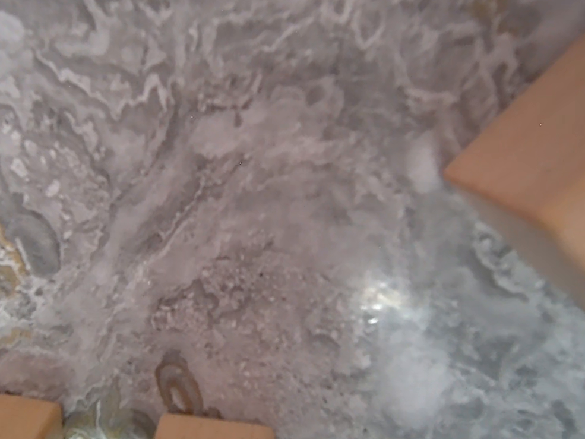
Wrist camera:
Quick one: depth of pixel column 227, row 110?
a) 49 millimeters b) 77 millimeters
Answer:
b
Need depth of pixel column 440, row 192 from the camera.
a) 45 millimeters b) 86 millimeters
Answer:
b
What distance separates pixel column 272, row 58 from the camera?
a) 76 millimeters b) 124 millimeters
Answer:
a
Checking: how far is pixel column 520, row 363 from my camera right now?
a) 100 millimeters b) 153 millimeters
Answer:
a
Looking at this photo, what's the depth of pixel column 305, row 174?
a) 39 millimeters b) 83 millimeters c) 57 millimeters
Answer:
b
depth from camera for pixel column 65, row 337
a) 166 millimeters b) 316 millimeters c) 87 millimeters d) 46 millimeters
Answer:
c
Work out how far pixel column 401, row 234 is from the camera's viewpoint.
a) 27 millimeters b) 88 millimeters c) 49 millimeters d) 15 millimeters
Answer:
b
